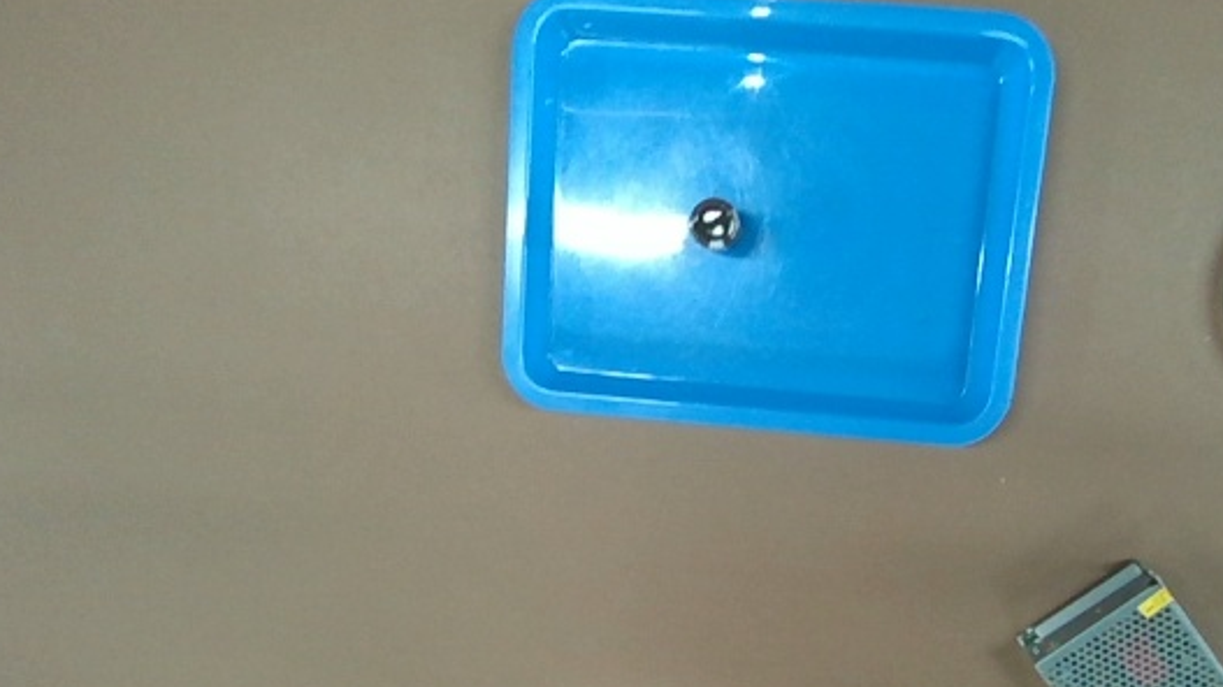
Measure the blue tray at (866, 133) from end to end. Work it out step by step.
Actual size ≈ 33.0 cm
Edges: (510, 190), (1030, 232)
Size in the image = √((1030 - 510)² + (232 - 190)²) = 522 px
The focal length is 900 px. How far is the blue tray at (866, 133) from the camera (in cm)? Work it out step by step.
Depth = focal length × actual size / size in the image = 900 × 33.0 / 522 = 56.9 cm
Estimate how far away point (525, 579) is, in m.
0.65
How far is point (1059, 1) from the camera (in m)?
0.56
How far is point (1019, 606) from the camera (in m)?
0.63
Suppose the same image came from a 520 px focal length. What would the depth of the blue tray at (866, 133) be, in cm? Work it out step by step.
Depth = focal length × actual size / size in the image = 520 × 33.0 / 522 = 32.9 cm
